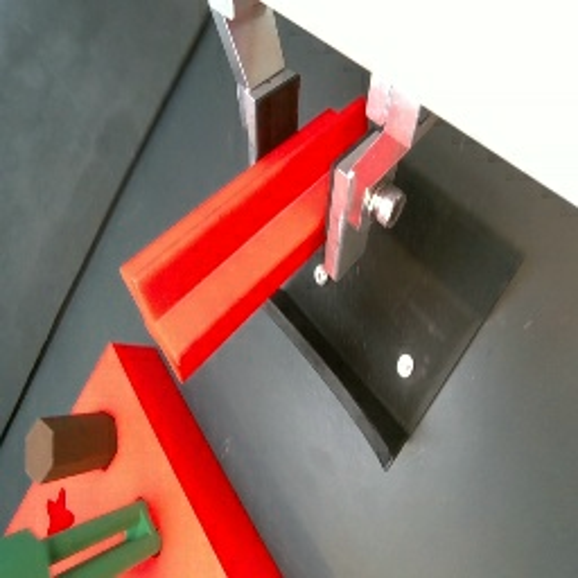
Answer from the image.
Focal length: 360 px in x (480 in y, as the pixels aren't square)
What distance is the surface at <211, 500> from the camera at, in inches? 10.1 inches
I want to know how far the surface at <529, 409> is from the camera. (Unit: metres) 0.205 metres
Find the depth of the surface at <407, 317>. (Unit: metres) 0.234 metres
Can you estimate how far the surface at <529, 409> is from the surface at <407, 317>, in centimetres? 7.9 centimetres
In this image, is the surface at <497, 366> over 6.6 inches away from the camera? yes
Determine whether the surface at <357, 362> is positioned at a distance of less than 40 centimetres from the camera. yes
